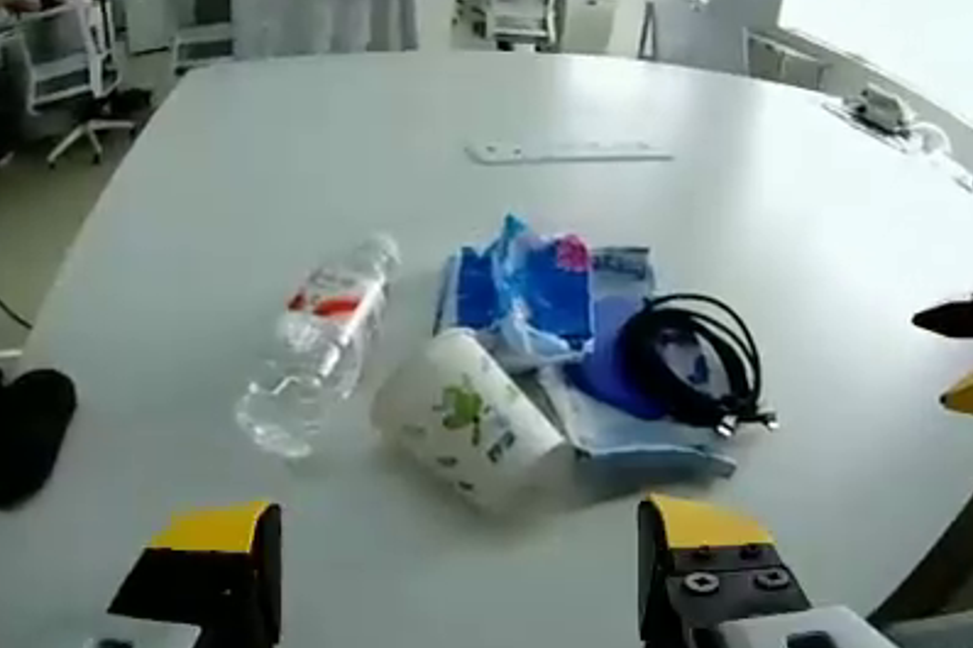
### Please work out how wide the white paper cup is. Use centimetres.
8 centimeters

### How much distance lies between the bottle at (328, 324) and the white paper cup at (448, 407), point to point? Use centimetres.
8 centimeters

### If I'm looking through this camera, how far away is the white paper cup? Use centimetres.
24 centimeters

